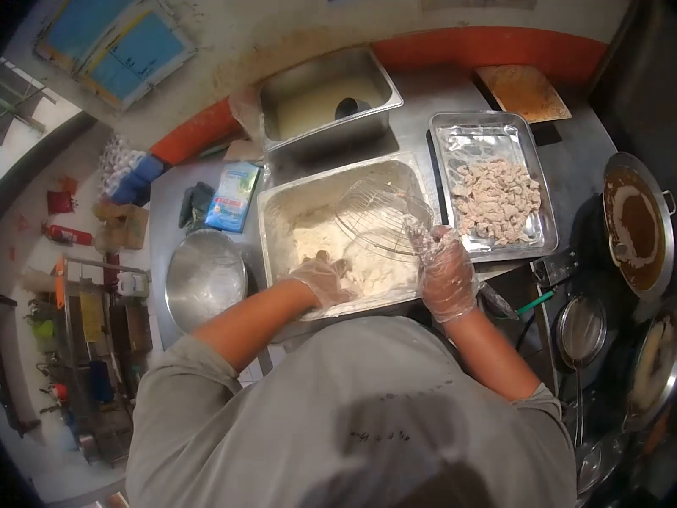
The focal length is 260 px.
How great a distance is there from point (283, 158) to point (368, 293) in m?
0.411

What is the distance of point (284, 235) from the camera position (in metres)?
0.566

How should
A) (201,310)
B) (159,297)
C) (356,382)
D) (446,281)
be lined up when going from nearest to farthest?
(356,382) → (446,281) → (201,310) → (159,297)

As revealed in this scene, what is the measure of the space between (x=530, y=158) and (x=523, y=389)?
1.794ft

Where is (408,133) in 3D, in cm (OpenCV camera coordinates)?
(18.5, -32.2, 62.9)

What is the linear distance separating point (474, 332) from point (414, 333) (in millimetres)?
102

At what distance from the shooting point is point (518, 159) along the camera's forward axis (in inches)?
20.55

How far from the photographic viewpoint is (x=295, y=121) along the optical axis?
0.618m

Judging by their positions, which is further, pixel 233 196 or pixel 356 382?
pixel 233 196

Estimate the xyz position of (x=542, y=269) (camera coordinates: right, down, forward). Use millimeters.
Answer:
(618, 53, 613)

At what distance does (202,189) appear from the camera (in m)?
0.663

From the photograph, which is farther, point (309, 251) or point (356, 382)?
point (309, 251)

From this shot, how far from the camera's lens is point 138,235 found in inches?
67.69

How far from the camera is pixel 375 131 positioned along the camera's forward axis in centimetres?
58.4

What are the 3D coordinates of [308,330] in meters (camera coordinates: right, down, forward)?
(-0.077, 0.192, 0.634)

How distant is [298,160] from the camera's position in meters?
0.652

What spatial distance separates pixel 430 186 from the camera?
580 millimetres

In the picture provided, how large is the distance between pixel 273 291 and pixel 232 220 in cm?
35.0

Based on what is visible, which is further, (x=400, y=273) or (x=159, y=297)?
(x=159, y=297)

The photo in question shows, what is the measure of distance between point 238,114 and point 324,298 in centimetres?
51.0

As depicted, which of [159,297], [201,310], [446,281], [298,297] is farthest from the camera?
[159,297]

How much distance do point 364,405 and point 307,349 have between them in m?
0.144

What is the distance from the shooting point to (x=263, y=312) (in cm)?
37.3
